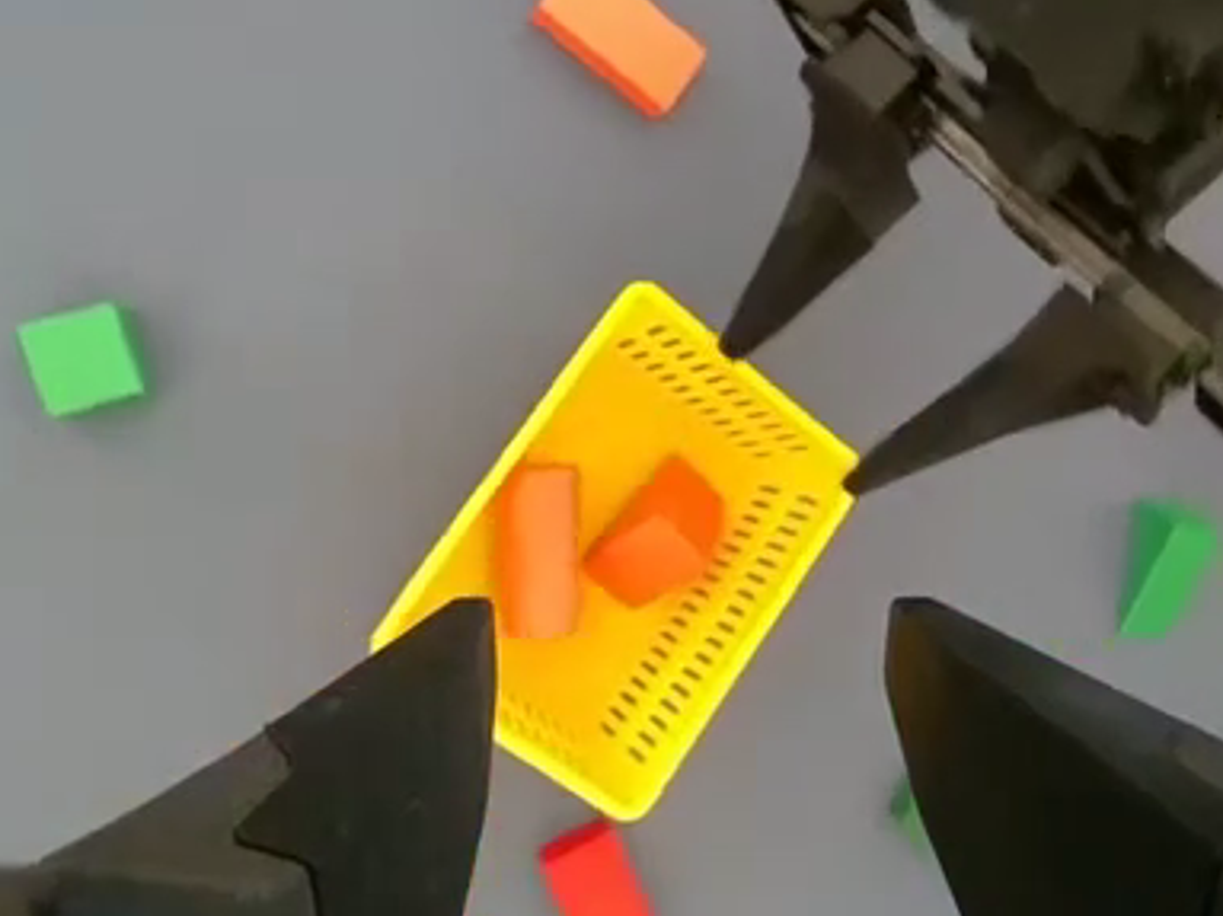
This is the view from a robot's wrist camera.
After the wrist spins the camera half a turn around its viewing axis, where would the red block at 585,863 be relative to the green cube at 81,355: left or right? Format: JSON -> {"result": "left"}
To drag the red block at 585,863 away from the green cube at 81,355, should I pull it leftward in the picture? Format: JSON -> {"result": "no"}
